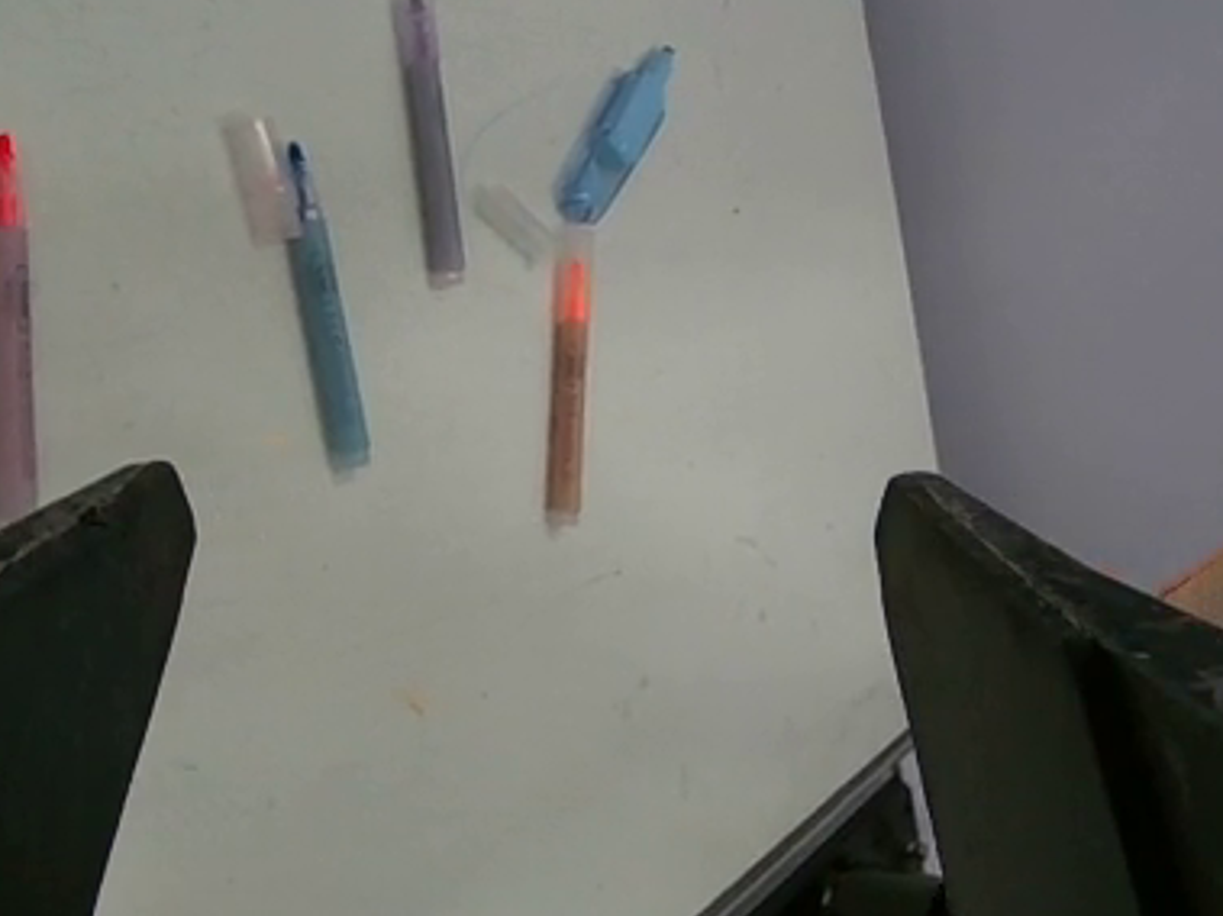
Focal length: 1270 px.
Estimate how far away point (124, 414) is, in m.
0.35
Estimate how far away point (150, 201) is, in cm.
36.7
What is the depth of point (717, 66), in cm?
62.5
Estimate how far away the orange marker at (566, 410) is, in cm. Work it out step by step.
Physical span ≈ 12.2 cm
Edge pixels: (562, 524), (575, 224)
Span in the image = √((575 - 562)² + (524 - 224)²) = 300 px
Depth = focal length · physical span / span in the image = 1270 · 12.2 / 300 = 51.6 cm
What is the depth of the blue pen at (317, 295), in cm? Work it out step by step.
Physical span ≈ 10.6 cm
Edge pixels: (288, 147), (352, 470)
Span in the image = √((352 - 288)² + (470 - 147)²) = 329 px
Depth = focal length · physical span / span in the image = 1270 · 10.6 / 329 = 40.9 cm
